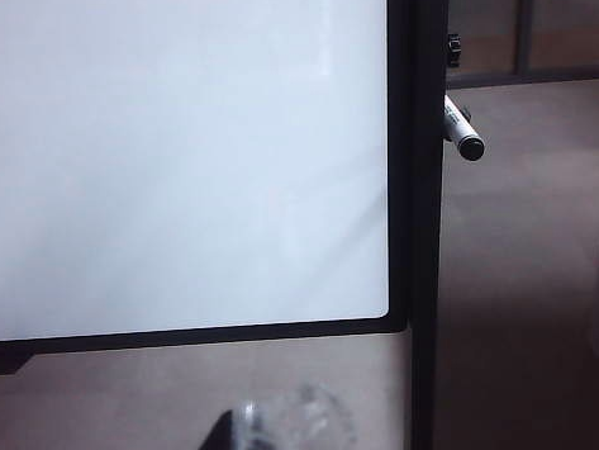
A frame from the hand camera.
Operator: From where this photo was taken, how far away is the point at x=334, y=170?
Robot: 17 inches
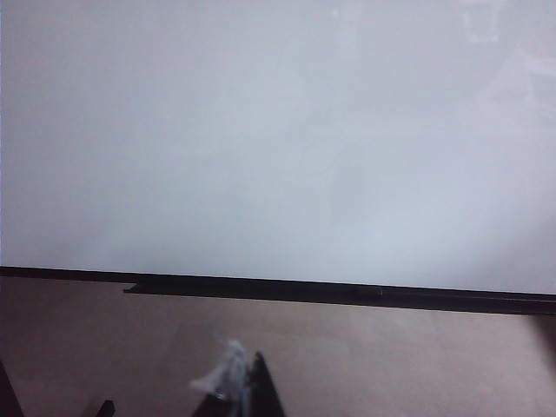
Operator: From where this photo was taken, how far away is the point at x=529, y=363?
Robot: 50 inches
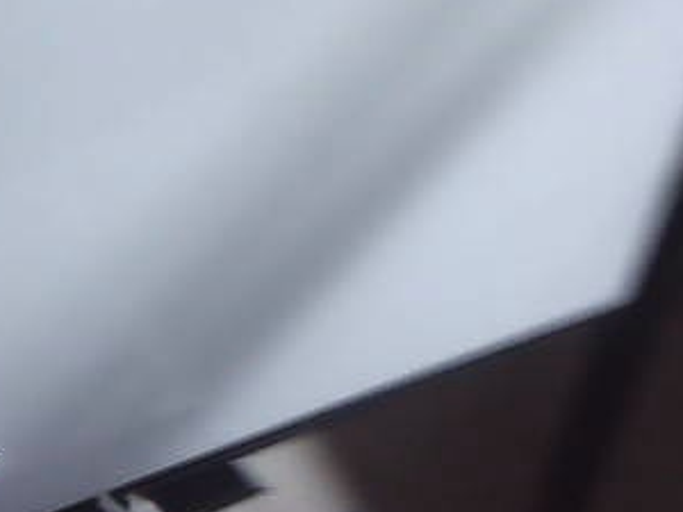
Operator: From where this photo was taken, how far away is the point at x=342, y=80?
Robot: 19 inches
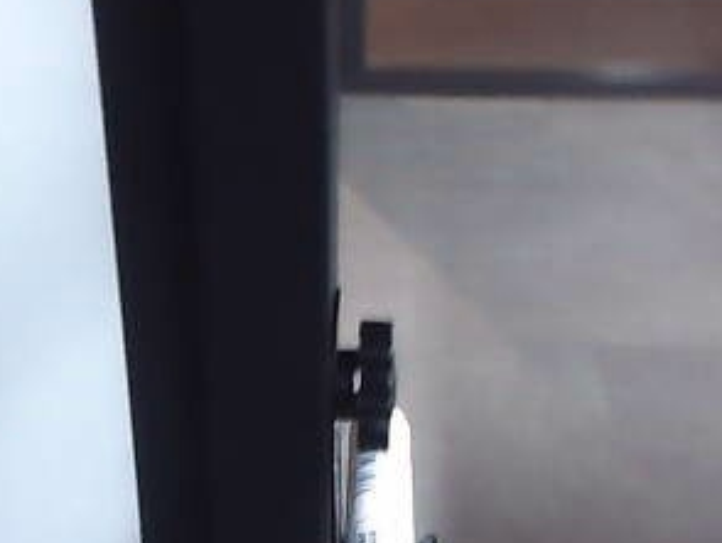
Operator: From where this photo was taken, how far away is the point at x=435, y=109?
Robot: 114 inches
